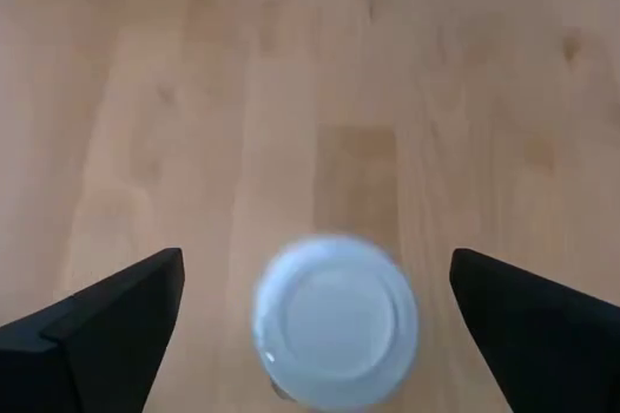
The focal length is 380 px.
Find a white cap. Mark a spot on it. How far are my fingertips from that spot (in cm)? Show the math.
Where the fingertips would meet: at (317, 271), depth ~ 11.0 cm
White cap: at (335, 313), depth ~ 9.9 cm
Forward = object depth - fingertip depth = 9.9 - 11.0 = -1.1 cm
Right of the fingertips ~ 0.4 cm
Down from the fingertips ~ 0.9 cm
Distance = sqrt(forward**2 + right**2 + down**2) = sqrt((-1.1)**2 + 0.4**2 + 0.9**2) = 1.5 cm
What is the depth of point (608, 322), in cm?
6.3
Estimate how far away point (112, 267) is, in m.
0.214
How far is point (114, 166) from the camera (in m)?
0.234
